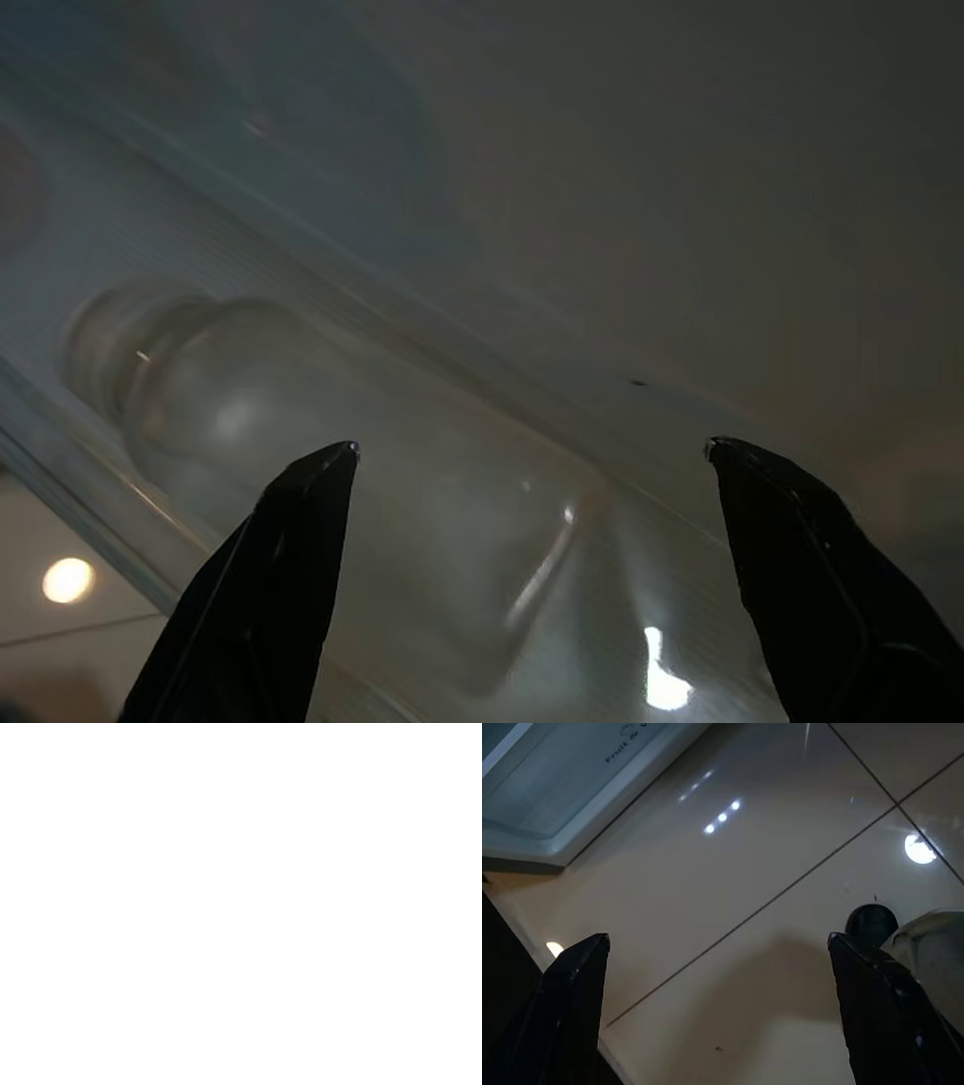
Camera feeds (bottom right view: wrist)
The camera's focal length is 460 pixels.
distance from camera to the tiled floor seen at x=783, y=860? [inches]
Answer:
about 24.3 in
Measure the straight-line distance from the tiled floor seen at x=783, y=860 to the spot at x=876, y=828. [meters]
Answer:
about 0.123 m
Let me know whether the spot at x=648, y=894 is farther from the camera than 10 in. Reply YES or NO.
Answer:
YES
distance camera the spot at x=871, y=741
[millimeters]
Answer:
about 597 mm
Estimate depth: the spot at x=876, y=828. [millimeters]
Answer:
about 603 mm
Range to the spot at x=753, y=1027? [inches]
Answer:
about 24.8 in
